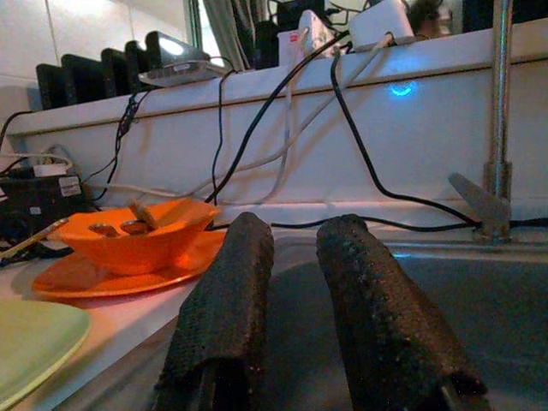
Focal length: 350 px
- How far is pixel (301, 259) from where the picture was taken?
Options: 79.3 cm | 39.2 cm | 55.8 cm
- 39.2 cm
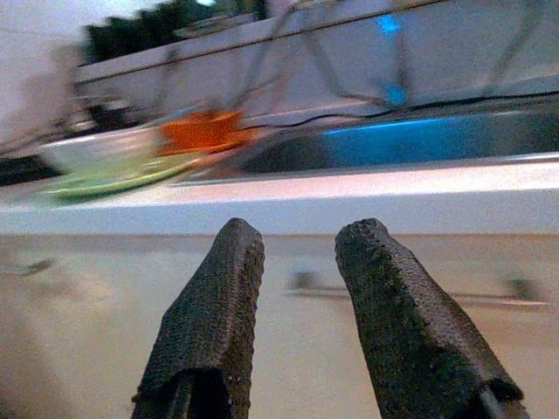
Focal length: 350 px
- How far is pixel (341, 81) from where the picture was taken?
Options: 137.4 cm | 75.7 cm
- 75.7 cm
